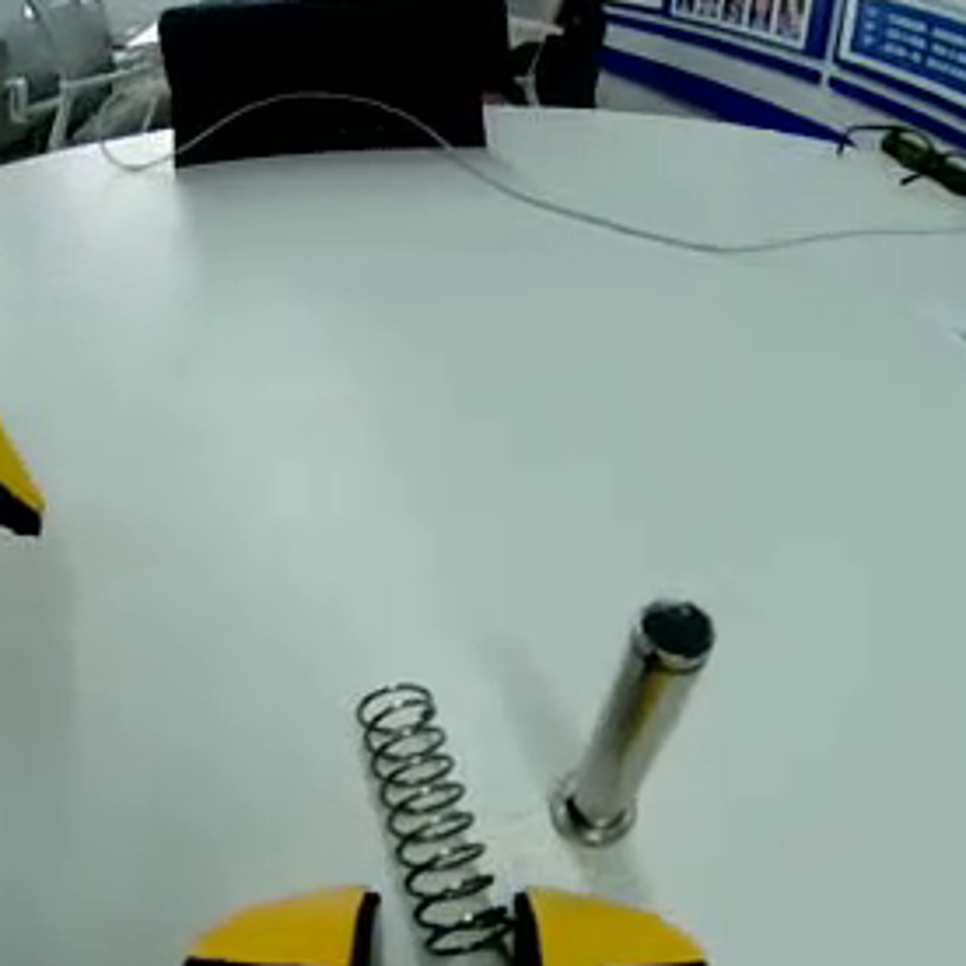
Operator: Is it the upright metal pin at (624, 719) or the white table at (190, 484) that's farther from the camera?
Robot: the white table
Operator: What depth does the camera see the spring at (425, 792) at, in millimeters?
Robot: 140 mm
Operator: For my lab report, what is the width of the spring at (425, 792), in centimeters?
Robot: 1.7 cm
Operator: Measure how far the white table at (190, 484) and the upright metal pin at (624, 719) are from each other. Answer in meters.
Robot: 0.145 m
